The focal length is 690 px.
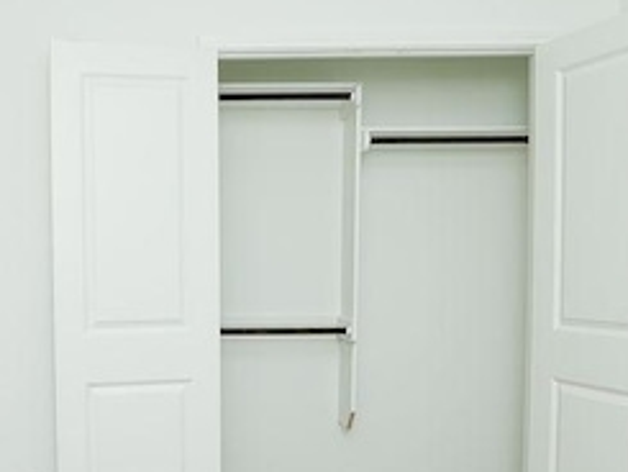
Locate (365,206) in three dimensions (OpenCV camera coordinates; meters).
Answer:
(0.20, -0.12, 3.34)

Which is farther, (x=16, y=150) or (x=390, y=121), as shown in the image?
(x=390, y=121)

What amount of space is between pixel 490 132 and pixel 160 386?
1.80 m

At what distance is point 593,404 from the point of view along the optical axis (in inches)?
97.2

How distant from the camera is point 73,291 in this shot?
226 centimetres

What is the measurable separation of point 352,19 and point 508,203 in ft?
4.06

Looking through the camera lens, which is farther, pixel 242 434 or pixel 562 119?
pixel 242 434

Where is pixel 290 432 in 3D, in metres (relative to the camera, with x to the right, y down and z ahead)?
(-0.13, 0.93, 3.24)

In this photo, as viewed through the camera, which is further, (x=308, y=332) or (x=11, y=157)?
(x=308, y=332)

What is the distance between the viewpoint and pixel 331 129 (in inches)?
129

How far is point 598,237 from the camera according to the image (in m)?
2.47

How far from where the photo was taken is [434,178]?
3.38m

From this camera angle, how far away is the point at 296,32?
2.63 m

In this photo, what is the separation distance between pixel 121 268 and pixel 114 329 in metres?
0.22

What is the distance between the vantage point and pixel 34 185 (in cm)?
242

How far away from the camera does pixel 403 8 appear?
8.93ft

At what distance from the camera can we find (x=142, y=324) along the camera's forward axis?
2357 mm

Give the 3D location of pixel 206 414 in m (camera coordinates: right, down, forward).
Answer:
(-0.40, 0.65, 2.44)

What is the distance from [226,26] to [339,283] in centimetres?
129

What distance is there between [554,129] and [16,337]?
2.05m

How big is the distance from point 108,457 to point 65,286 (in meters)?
0.64
